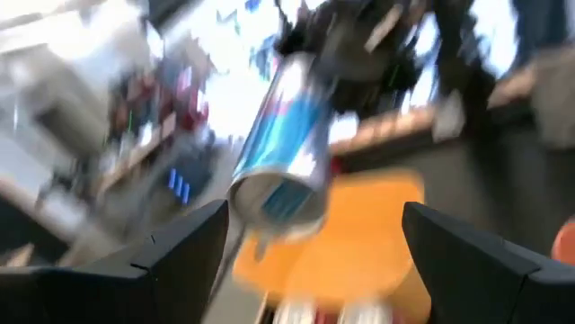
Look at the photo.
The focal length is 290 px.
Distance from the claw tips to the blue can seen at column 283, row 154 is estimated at four centimetres.
